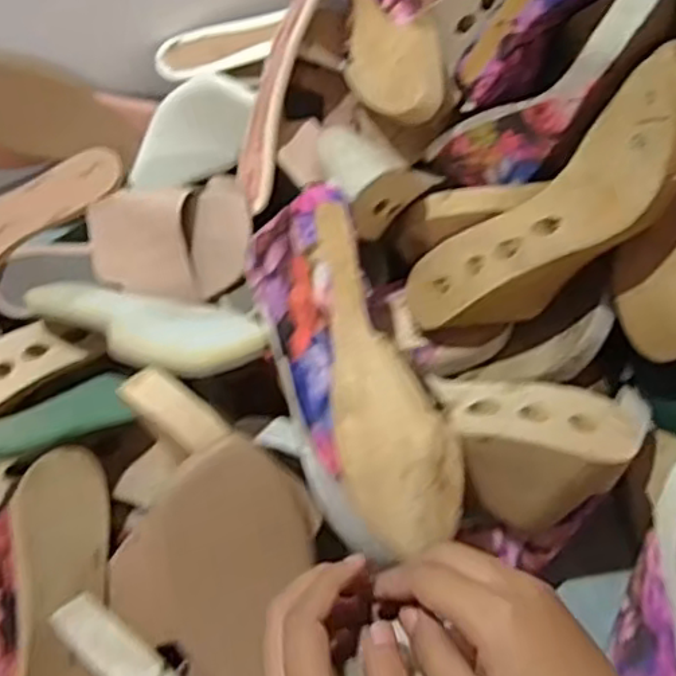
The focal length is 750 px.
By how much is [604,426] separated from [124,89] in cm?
47.9

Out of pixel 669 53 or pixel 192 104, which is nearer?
pixel 669 53

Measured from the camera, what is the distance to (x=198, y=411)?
0.46 meters

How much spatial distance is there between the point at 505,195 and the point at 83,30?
375 millimetres

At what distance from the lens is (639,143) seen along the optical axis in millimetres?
471

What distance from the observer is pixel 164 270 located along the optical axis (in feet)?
2.02

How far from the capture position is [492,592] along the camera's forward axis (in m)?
0.35

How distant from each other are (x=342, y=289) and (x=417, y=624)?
18.1 cm

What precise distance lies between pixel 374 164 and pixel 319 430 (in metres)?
0.18

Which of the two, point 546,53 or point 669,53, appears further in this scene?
point 546,53

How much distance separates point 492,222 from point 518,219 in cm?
2.0

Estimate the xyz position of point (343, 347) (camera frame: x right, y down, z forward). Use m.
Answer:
(0.004, 0.001, 0.445)

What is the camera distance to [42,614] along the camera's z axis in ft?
1.59

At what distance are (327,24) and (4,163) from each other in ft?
1.01

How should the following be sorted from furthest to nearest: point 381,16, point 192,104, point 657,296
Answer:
1. point 192,104
2. point 381,16
3. point 657,296

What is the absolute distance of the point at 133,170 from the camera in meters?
0.68

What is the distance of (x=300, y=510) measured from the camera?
1.509 ft

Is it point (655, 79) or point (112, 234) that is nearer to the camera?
point (655, 79)

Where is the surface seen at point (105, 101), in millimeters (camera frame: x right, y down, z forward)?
(-205, -212, 651)

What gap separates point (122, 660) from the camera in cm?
45.3

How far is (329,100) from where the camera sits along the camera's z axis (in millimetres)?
641

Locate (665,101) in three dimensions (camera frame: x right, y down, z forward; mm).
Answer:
(209, -150, 445)

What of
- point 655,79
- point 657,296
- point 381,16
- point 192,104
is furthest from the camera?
point 192,104
